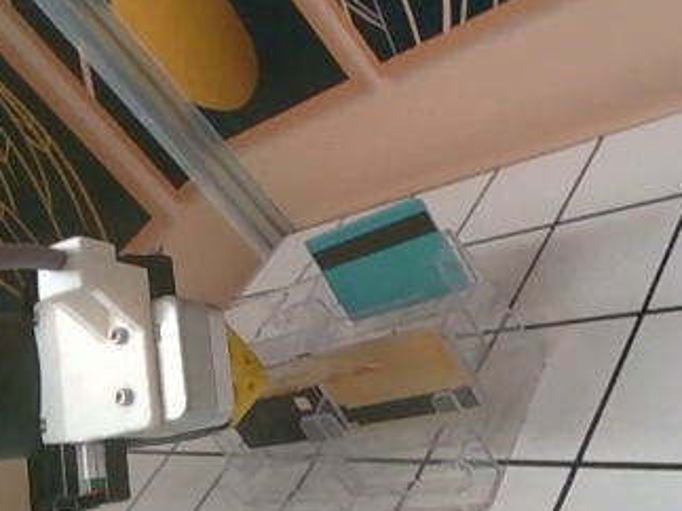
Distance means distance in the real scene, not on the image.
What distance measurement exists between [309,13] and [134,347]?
53.3 cm

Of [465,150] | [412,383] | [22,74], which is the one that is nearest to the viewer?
[412,383]

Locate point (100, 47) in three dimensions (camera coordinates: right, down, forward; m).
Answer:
(-0.242, -0.207, 0.868)

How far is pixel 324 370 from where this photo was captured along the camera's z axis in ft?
1.51

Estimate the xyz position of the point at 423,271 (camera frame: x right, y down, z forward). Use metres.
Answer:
(0.043, 0.009, 0.436)

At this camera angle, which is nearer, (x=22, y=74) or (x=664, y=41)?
(x=664, y=41)

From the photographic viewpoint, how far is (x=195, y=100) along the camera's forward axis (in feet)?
2.96

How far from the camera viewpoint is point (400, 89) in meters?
0.74

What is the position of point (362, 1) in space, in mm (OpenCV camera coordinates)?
(17, -204, 699)

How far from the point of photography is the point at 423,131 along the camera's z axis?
29.74 inches

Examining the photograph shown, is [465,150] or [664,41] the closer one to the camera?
[664,41]

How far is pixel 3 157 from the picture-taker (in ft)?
2.66

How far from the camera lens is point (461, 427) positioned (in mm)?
415

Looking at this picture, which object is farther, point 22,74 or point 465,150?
point 22,74

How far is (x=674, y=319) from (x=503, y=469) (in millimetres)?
115

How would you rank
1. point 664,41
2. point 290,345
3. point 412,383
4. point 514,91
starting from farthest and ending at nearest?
point 514,91 → point 664,41 → point 290,345 → point 412,383

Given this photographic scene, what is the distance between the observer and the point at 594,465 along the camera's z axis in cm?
37.3

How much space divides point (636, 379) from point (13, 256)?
29.3 cm

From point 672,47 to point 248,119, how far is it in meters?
0.44

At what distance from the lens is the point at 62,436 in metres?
0.29

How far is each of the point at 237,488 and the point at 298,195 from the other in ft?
1.38

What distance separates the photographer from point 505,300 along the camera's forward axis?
1.737 feet

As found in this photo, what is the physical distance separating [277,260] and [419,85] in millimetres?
253
